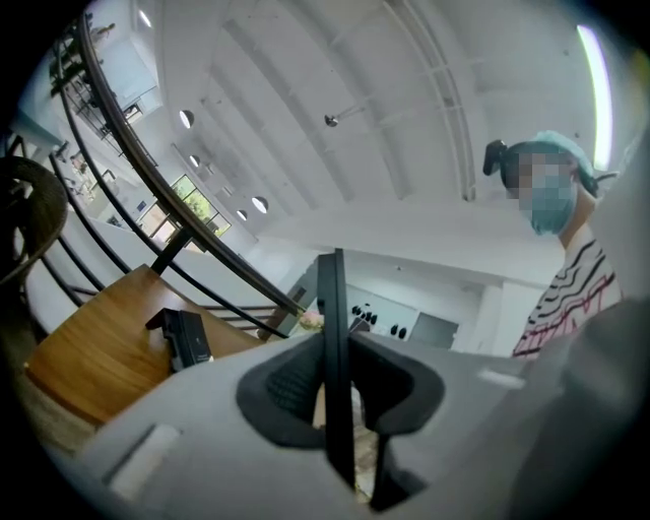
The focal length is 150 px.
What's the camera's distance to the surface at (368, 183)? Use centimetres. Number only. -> 320.0
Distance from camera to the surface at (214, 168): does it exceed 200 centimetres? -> Yes.
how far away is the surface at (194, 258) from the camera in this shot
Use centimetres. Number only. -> 157.1
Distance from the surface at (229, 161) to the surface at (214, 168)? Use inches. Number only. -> 28.8
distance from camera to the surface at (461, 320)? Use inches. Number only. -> 108.9
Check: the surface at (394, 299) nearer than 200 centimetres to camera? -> No.
